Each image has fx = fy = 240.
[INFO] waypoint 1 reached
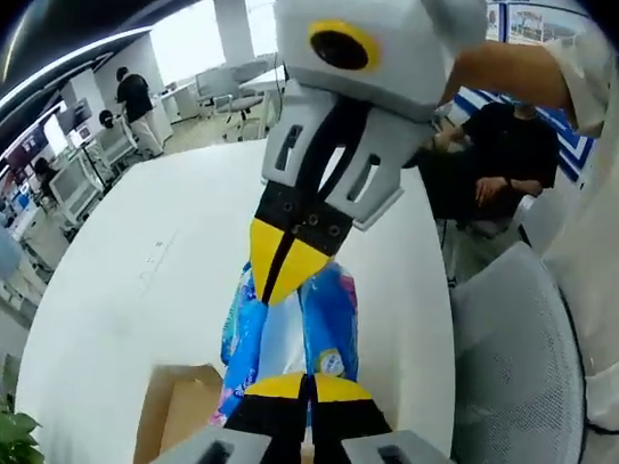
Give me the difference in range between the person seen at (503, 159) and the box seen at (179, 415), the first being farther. ~53.2 centimetres.
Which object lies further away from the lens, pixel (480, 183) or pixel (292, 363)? Pixel (480, 183).
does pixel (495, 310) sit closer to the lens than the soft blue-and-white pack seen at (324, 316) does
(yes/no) No.
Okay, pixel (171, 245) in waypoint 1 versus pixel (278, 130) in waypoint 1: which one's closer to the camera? Pixel (278, 130) in waypoint 1.
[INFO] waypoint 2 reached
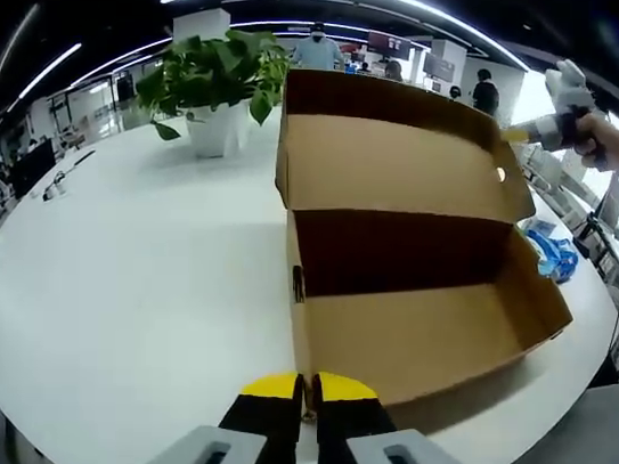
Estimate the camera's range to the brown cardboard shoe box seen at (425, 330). ~20.6 centimetres.
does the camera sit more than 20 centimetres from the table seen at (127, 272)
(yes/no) Yes.
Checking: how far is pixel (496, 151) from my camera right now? ~26.7 centimetres.
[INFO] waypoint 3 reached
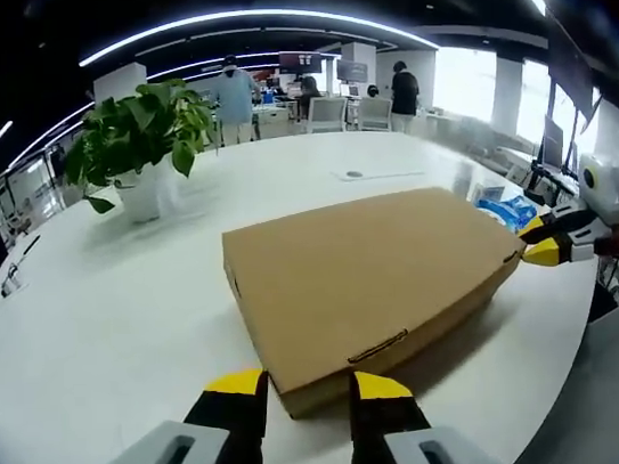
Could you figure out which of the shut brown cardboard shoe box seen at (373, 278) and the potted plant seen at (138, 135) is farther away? The potted plant.
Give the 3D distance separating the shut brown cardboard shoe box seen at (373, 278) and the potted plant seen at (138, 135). ~42.0 centimetres.
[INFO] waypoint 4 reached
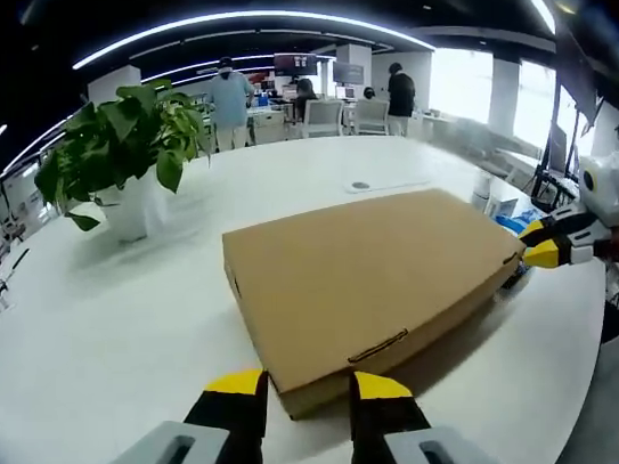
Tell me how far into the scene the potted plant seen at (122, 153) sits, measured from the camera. ~27.0 centimetres.
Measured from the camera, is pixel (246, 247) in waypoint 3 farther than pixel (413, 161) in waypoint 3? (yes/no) No.
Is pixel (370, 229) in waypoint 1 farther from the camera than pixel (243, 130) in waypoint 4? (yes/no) No.
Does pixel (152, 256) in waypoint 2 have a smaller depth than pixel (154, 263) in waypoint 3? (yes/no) Yes.
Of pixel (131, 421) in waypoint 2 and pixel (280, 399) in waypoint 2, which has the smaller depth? Pixel (280, 399) in waypoint 2.
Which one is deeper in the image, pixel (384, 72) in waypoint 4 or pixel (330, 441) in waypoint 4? Pixel (384, 72) in waypoint 4.
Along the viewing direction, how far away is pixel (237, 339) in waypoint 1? ~13.1 centimetres.
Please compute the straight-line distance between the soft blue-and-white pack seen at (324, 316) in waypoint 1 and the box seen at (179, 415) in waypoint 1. ~27.8 centimetres.
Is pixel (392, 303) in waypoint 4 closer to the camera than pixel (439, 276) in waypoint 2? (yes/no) Yes.
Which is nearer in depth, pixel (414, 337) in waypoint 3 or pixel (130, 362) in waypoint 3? Pixel (414, 337) in waypoint 3.
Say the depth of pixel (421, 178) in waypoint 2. ~24.3 centimetres.
